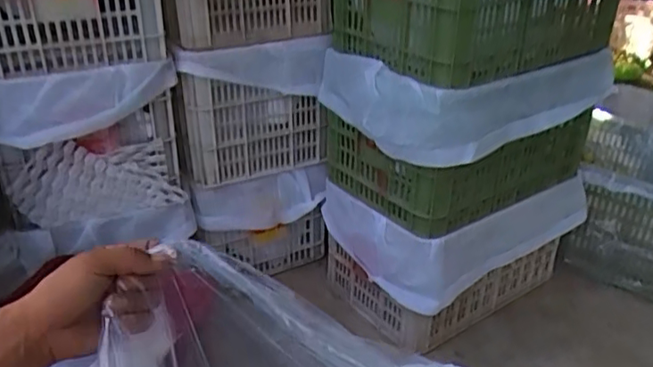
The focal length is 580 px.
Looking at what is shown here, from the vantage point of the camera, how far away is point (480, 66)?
108.1 centimetres

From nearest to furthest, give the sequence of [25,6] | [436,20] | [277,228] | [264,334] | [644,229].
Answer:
[264,334]
[436,20]
[25,6]
[644,229]
[277,228]

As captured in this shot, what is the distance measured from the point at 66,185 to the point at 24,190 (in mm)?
80

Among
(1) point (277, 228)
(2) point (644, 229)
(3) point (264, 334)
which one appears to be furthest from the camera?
(1) point (277, 228)

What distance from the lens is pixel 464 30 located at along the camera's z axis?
101.3cm

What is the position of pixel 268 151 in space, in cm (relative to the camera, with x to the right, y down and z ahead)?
(-14.4, -7.9, 145.4)

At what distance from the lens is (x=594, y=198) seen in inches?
55.90

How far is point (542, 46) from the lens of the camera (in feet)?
3.732

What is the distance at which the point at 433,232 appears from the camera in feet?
3.918

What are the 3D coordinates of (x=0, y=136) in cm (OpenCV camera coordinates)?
(-59.4, -8.5, 106.1)

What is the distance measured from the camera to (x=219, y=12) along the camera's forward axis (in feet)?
4.206

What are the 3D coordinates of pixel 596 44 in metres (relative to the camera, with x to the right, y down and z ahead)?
(0.573, -0.296, 1.236)

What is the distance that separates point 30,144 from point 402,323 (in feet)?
2.877

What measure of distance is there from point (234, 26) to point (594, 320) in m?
1.094

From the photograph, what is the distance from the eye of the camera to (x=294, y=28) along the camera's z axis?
138.6 cm

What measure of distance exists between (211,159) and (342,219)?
0.355 meters

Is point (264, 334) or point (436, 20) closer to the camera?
point (264, 334)

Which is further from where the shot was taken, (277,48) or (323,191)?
(323,191)

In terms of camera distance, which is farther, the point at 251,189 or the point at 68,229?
the point at 251,189

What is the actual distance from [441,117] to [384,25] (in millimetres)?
275

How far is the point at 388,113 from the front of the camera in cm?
109.0

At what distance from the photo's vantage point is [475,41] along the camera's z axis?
1.034 meters

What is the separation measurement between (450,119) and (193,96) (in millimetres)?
575
